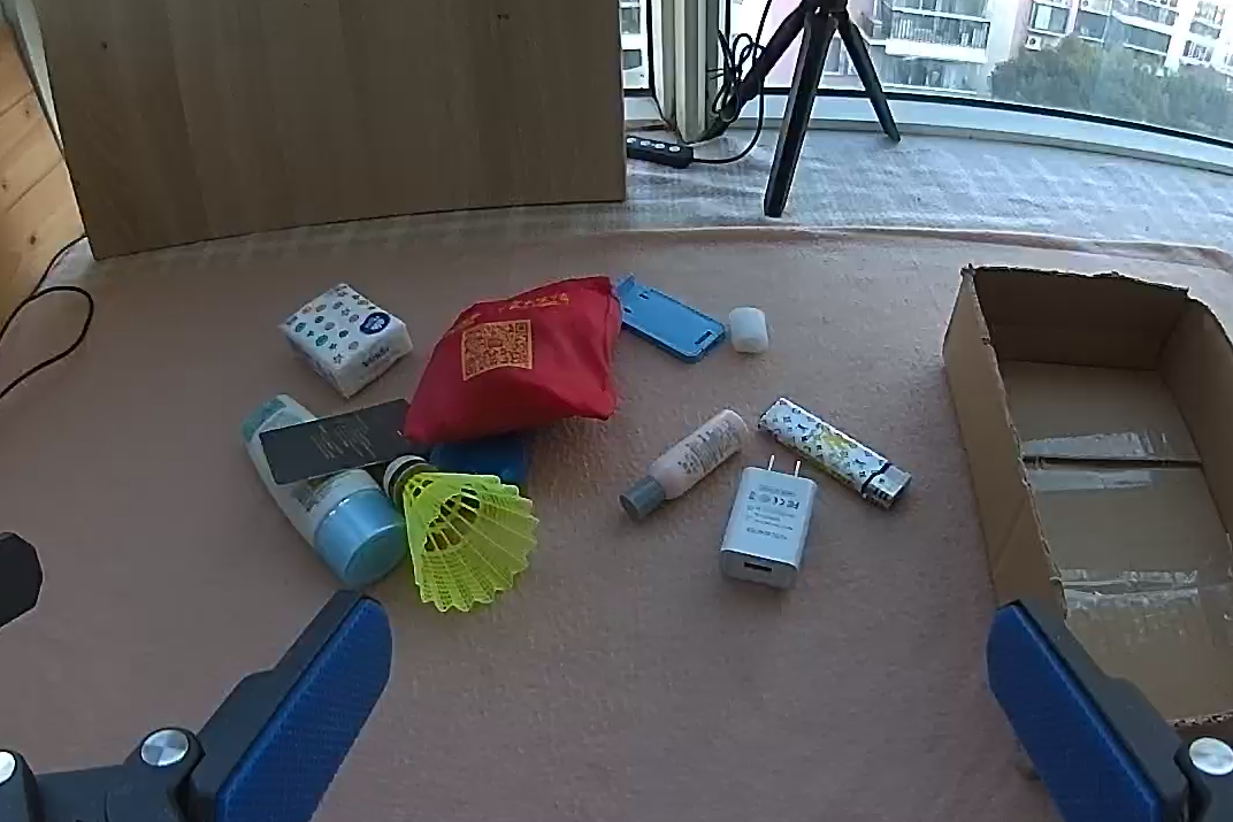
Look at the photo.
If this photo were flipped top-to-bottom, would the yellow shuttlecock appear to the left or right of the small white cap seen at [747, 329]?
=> Left
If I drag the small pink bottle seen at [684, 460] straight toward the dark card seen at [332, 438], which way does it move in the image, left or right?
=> Left
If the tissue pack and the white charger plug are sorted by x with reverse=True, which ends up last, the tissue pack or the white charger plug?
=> The tissue pack
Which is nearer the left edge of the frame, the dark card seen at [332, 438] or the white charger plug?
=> The dark card
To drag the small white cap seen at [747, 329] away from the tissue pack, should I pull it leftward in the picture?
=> No
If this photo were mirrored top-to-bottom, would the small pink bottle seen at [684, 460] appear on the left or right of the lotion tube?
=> Right
